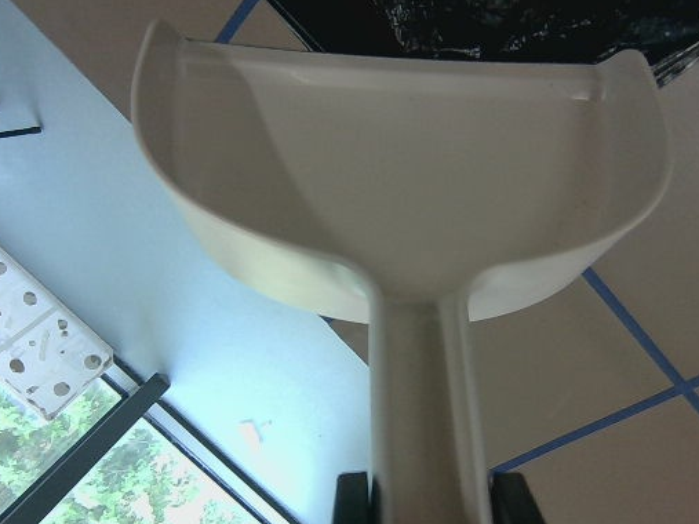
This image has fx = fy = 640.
> camera to the spot at (510, 54) distance pls
Report lengths in metres. No need to be exact.
0.43 meters.
> How long would a straight line from the spot at (197, 219) to the spot at (287, 160) be? Report lengths in metres. No need to be exact.
0.05 meters.
> What's the depth of the spot at (287, 160) in this frame? Report lengths in metres. No need to be exact.
0.22 meters.
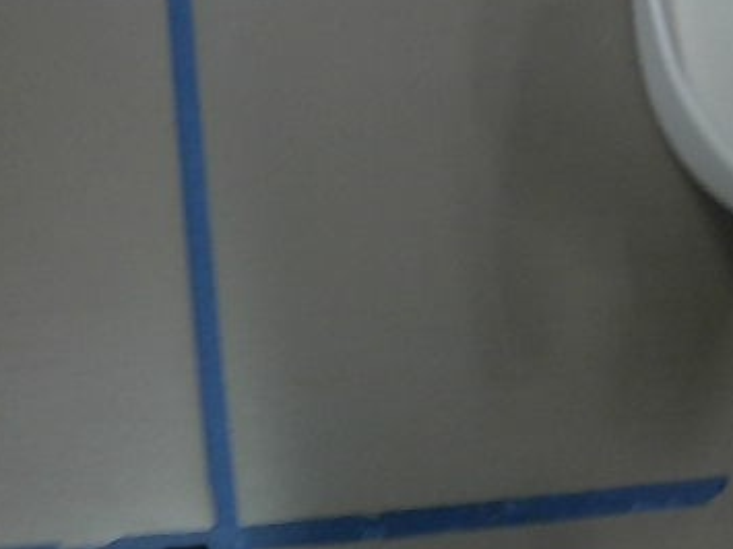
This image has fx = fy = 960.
> camera to the spot at (77, 203) distance pls
Report lengths in metres. No need to be exact.
0.37 meters.
> How long would a straight line from the spot at (366, 289) to the spot at (428, 11) be? Report lengths in metres. No need to be exact.
0.11 meters.
> What's the depth of the spot at (428, 11) in this frame? Report lengths in metres. No need to be exact.
0.37 meters.
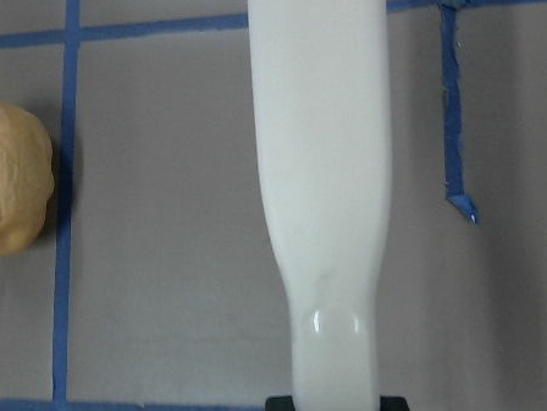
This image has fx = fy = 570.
> camera to the spot at (332, 281) distance pls
Report lengths in metres. No need to be exact.
0.15 meters.
> How long would a straight line from the spot at (448, 49) to the spot at (81, 406) be? Report lengths in metres. No need to be exact.
0.31 meters.
> What's the depth of the spot at (462, 372) in this frame? Report lengths in metres. No need to be exact.
0.31 meters.
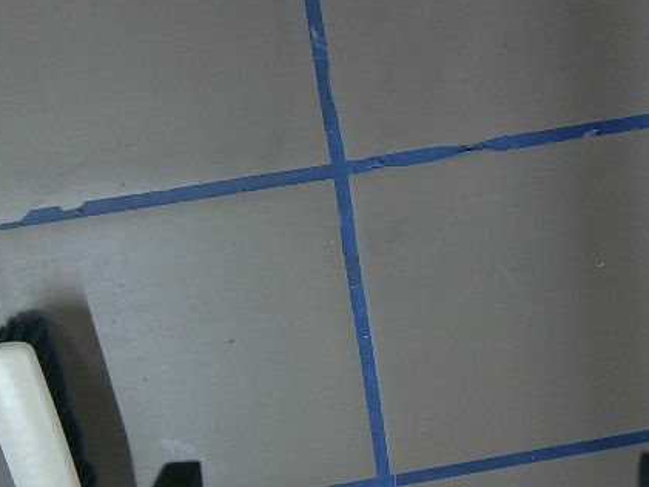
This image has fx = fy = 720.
> camera to the spot at (637, 382) distance pls
Report lengths in metres. No need to be exact.
0.52 meters.
> How long would a straight line from the spot at (564, 77) to the spot at (211, 329) be? Report lengths in metres. No need to be exact.
0.30 meters.
> What's the depth of the spot at (564, 77) in this frame? Report lengths in metres. No need to be exact.
0.47 meters.
